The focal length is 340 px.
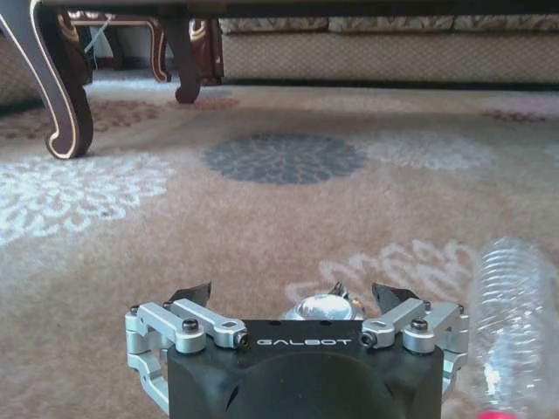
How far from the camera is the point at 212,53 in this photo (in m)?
1.732

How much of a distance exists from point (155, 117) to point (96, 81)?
1189mm

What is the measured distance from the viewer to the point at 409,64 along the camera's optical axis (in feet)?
5.252

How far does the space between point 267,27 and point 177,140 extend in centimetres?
102.0

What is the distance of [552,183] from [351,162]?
365 mm

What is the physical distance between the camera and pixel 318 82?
1.744 metres

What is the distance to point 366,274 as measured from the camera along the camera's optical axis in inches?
15.36

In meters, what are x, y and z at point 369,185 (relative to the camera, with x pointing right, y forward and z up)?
(0.170, 0.619, 0.047)

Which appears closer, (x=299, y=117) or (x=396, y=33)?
(x=299, y=117)

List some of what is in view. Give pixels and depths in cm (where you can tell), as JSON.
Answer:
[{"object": "carpet", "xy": [262, 228], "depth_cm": 48.6}, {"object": "clear bottle", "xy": [512, 324]}]

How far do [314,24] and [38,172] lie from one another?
137.4 centimetres

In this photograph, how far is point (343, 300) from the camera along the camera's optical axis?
0.971 feet

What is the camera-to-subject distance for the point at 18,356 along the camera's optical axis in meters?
0.293

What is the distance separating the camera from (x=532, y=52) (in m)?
1.502

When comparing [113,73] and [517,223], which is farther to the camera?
[113,73]

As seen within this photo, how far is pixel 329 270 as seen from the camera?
1.310 feet

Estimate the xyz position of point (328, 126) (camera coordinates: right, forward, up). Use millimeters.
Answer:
(159, 1016, 253)

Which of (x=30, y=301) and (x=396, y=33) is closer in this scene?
(x=30, y=301)
